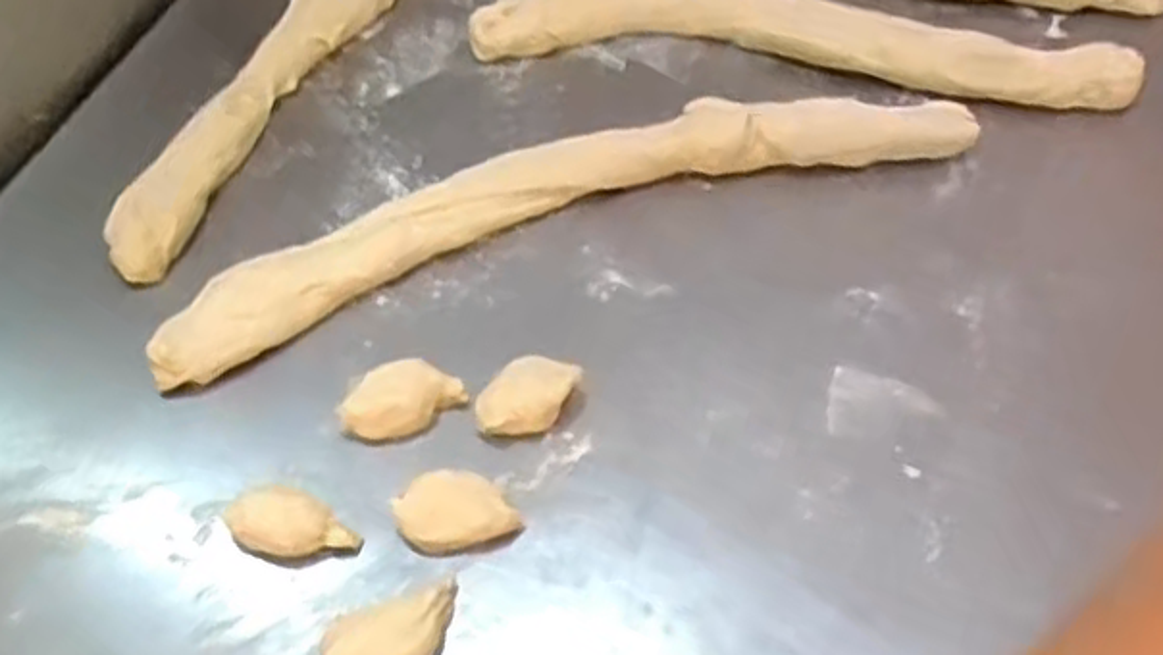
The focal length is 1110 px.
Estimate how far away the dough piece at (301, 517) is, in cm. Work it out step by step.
Opposite edges: (222, 517), (363, 541)
Actual size ~ 8.1 cm
Apparent size = sqrt((363 - 222)**2 + (541 - 517)**2) = 143 px
Distance = focal length * actual size / apparent size = 1110 * 8.1 / 143 = 62.9 cm
